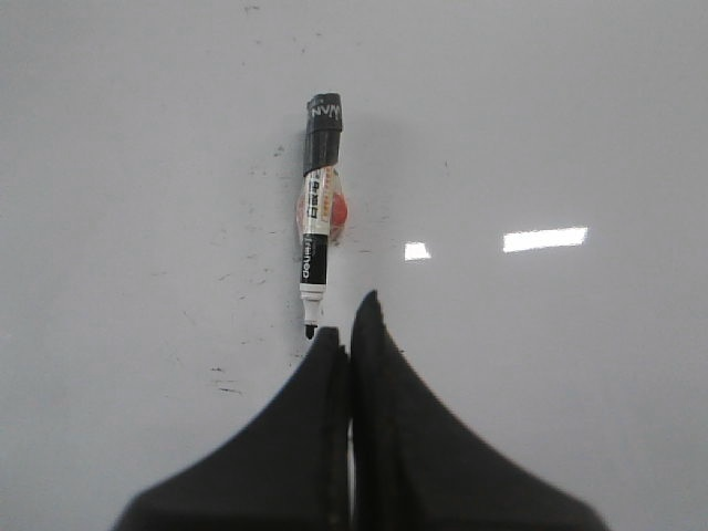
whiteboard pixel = 575,123
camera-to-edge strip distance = Not in the image
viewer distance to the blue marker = Not visible
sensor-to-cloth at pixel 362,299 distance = Not found
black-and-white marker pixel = 318,211
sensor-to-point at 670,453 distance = 12.2 inches
